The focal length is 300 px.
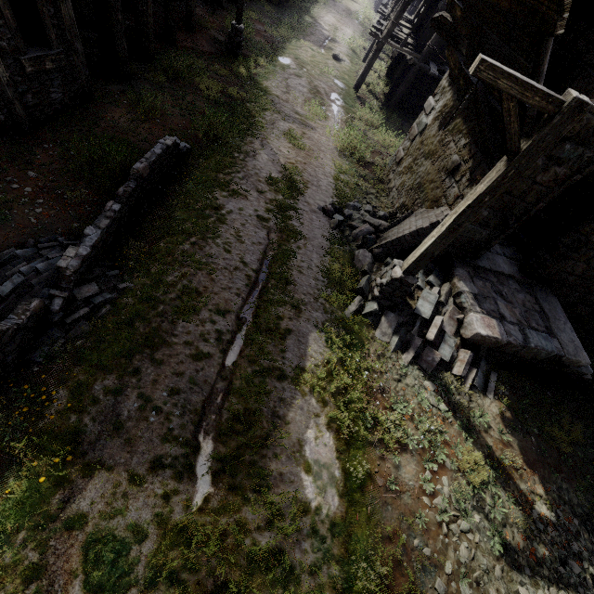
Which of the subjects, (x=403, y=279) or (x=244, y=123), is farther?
(x=244, y=123)

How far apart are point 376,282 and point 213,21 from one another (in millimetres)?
18578

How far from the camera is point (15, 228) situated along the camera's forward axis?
208 inches

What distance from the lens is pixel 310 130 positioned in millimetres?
12258

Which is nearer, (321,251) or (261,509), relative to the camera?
(261,509)

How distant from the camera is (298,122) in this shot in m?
12.4

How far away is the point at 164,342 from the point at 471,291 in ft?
22.7

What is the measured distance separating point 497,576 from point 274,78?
1837 cm

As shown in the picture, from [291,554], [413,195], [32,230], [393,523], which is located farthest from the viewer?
[413,195]

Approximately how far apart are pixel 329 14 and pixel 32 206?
32.1 meters

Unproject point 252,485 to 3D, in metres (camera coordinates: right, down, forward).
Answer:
(-0.60, 2.56, 4.02)

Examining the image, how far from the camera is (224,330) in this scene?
534 cm

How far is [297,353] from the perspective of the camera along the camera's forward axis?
5.55 meters

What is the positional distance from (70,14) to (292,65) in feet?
40.6

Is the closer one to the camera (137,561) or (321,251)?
(137,561)

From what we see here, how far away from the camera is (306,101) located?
45.9 ft

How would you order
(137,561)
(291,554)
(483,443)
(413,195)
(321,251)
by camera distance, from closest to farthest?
(137,561) < (291,554) < (483,443) < (321,251) < (413,195)

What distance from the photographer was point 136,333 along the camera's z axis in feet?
15.6

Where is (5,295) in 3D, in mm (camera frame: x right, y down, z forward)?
(-4238, -20, 4312)

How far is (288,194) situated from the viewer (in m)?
8.70

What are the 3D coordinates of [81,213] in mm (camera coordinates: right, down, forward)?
(-4340, -1670, 5973)

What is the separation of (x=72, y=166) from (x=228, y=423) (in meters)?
6.52

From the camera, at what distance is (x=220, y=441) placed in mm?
4234
